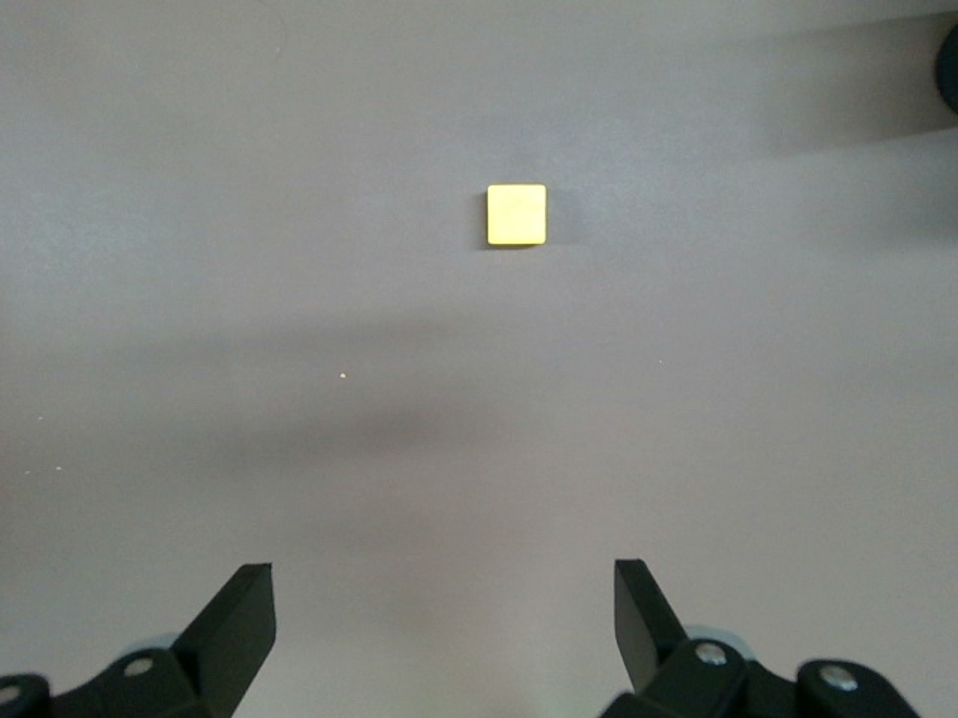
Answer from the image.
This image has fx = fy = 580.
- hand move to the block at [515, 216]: 4.3 cm to the right, 14.5 cm up and 35.8 cm forward
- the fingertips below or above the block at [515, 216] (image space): below
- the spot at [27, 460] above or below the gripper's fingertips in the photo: above
